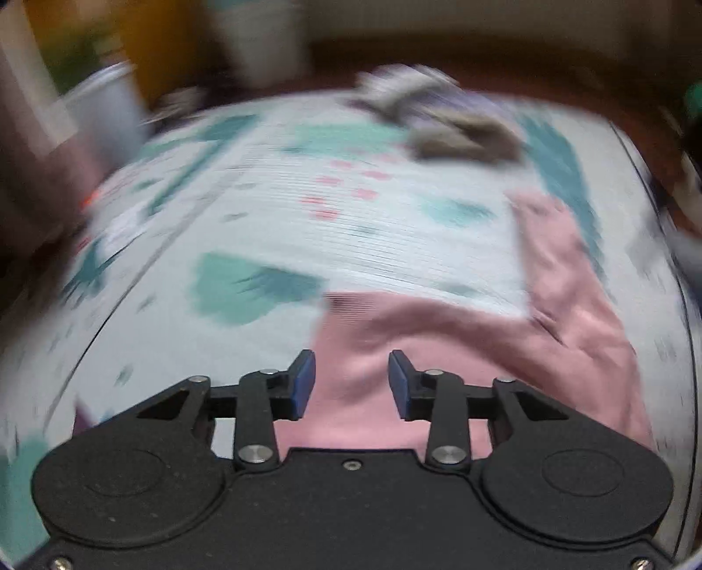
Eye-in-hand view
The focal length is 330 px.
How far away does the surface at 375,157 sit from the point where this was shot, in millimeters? 518
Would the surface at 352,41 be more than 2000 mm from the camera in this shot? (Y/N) N
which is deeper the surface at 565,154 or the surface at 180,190 surface at 180,190
